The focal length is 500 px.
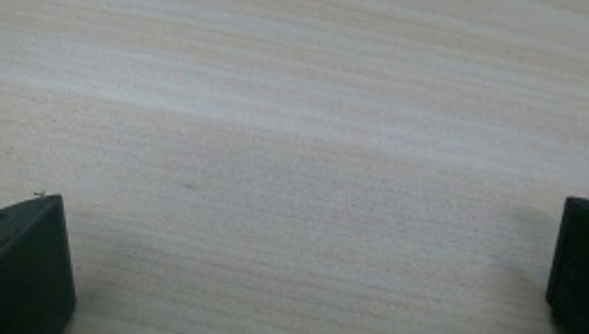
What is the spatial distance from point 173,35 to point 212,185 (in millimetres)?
46

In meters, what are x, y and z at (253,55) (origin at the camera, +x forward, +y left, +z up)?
(0.128, 0.011, 0.029)

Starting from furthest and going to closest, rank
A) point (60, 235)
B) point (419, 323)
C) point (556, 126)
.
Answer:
point (556, 126), point (419, 323), point (60, 235)

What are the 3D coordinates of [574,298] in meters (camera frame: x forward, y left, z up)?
(0.083, -0.046, -0.022)

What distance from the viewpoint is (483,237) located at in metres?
0.11

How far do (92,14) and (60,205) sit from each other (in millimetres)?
75

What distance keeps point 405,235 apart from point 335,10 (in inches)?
2.60

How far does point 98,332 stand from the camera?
9.4 cm

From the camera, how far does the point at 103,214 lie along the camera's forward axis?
0.346ft

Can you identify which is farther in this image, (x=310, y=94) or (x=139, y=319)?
(x=310, y=94)

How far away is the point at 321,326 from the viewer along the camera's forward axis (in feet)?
0.32

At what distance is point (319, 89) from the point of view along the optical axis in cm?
12.4

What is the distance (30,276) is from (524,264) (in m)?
0.09

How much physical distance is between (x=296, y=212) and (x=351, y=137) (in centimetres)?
2.3

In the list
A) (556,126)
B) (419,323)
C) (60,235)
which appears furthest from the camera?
(556,126)

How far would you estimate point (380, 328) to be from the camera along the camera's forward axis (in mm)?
98

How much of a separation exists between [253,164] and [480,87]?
0.06 m

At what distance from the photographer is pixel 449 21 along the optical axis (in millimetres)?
137

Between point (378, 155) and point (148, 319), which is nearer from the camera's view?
point (148, 319)

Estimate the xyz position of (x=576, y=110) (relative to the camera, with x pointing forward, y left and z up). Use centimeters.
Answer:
(12.6, -6.9, 1.4)

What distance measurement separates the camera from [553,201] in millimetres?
114

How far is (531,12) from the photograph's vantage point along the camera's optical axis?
140mm

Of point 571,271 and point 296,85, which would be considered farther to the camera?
point 296,85
